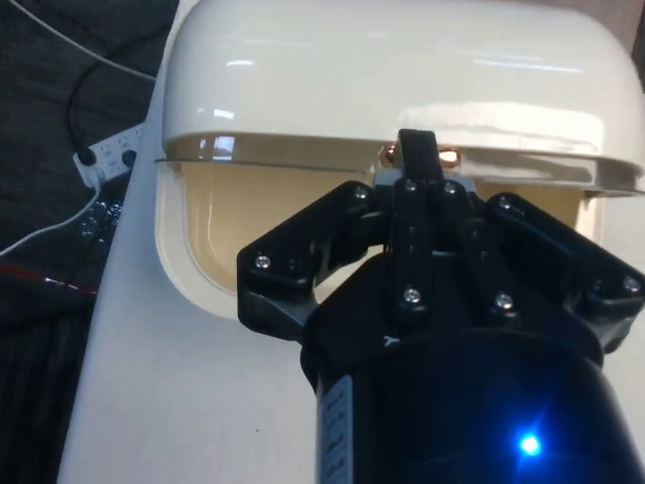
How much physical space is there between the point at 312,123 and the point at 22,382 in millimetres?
1103

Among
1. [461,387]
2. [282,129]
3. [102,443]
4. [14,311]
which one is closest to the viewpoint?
[461,387]

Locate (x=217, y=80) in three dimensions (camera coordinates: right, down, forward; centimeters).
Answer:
(-6.3, -10.1, 35.9)

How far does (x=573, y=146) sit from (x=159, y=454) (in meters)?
0.476

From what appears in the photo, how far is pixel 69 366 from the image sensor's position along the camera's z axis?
48.38 inches

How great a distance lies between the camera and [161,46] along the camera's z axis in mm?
1412

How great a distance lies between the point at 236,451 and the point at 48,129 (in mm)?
1076

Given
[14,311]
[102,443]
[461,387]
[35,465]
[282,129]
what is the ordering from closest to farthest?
[461,387] → [282,129] → [102,443] → [35,465] → [14,311]

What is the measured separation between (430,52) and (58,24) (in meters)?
1.293

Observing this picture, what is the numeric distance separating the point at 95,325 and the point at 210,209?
0.165 m

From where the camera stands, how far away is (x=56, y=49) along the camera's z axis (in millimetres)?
1408

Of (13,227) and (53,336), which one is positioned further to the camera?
(13,227)

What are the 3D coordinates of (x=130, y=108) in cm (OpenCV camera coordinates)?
(-44.4, -33.1, 141.4)

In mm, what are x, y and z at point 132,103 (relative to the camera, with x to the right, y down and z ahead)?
(-440, -342, 1414)

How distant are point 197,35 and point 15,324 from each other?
852 mm

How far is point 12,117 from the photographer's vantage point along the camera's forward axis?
141.1 cm

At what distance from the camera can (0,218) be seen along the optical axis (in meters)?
1.406

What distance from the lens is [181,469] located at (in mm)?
614

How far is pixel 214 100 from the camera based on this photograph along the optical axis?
14.04 inches

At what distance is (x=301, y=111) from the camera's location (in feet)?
1.163

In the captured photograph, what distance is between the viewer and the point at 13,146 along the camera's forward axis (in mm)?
1410

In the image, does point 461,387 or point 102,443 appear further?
point 102,443

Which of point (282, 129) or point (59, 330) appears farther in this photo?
point (59, 330)
